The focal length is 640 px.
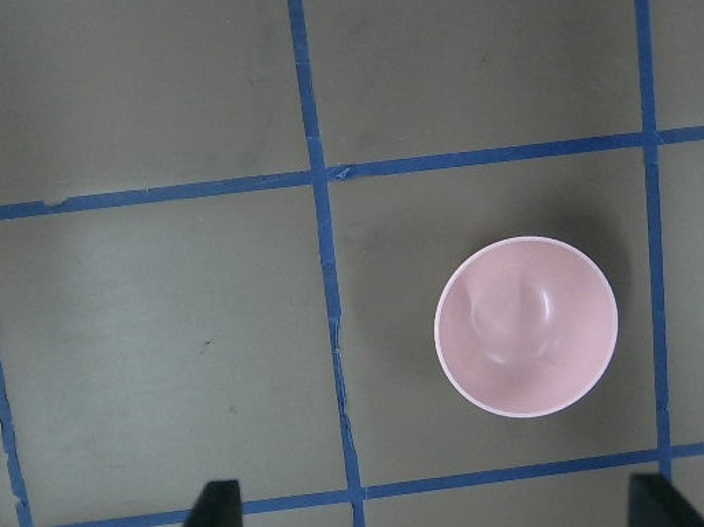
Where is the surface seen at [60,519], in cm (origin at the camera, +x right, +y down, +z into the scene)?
(-21.3, 18.8, 47.6)

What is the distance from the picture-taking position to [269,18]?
16.81 inches

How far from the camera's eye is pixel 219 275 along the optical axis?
1.479ft

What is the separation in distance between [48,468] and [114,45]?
30.3cm

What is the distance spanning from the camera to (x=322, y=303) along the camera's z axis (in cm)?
45.4

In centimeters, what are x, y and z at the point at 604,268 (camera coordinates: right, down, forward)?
(18.3, 0.4, 45.3)

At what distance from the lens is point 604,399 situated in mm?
466

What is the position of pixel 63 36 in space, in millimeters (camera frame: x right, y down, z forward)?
(-190, -150, 429)

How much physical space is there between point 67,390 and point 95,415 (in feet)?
0.085

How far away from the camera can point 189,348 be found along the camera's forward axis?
0.458 metres

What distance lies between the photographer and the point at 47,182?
442mm

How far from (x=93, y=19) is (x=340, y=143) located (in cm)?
18.0

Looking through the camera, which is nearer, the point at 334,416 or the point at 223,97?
the point at 223,97

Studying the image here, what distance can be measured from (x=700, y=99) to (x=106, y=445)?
0.490 m

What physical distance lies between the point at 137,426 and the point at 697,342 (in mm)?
415

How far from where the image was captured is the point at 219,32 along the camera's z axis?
1.405 ft

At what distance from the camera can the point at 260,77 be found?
432 millimetres

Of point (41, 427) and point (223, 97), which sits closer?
point (223, 97)

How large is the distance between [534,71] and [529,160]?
61mm

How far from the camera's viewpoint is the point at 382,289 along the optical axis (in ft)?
1.488
